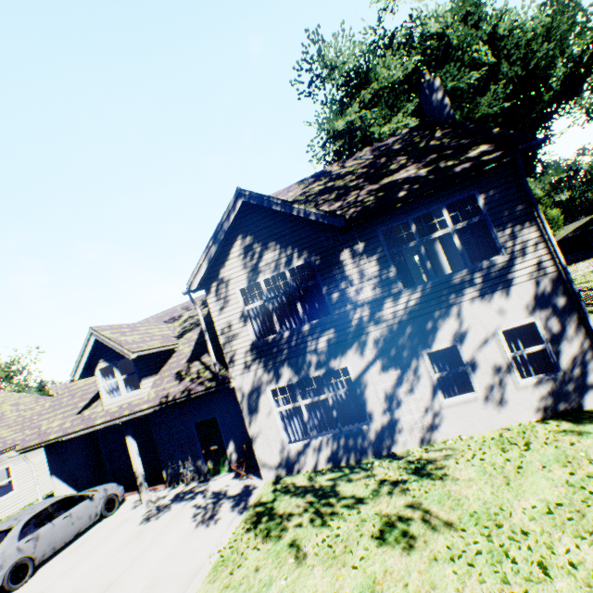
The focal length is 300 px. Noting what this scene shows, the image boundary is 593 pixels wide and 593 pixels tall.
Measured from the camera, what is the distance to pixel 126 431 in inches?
443

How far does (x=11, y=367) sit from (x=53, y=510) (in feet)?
265

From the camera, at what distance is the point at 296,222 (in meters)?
9.69

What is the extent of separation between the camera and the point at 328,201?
10.9 metres

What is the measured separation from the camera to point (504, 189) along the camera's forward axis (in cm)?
815

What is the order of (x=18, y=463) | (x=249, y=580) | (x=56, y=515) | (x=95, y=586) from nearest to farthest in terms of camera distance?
1. (x=249, y=580)
2. (x=95, y=586)
3. (x=56, y=515)
4. (x=18, y=463)

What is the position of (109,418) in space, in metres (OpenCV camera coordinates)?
(-7.06, 4.61, 11.21)

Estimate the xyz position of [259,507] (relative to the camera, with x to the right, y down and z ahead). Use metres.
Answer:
(-1.02, 5.89, 8.28)

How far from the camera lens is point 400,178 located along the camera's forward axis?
962 centimetres

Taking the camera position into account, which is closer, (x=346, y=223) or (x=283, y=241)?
(x=346, y=223)

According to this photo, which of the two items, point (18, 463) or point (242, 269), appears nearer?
point (242, 269)

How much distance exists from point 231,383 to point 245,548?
14.4ft

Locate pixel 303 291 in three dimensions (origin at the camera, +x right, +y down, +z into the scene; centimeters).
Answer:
(23, -17, 999)

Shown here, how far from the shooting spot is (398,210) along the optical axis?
886 cm

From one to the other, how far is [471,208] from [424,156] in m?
2.81

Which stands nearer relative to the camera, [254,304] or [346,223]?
[346,223]

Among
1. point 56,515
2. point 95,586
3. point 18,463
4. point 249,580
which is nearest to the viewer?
point 249,580

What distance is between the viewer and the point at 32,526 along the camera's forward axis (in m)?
9.22

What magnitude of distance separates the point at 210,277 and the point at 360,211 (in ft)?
18.1

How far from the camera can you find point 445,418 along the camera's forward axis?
8.39m

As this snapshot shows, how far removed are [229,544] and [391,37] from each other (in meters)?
46.5

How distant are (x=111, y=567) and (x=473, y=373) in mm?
11004

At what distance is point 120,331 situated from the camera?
12.0 meters
